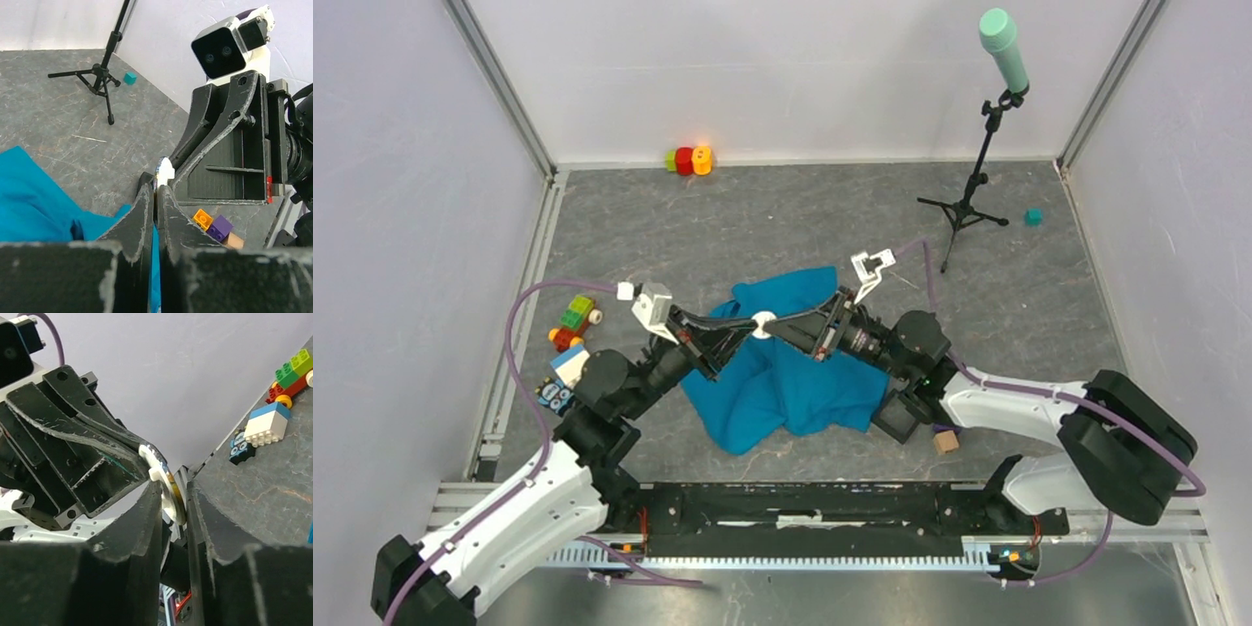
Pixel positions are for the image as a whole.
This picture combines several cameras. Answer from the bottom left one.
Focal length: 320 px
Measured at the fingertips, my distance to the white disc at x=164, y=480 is 0.6cm.
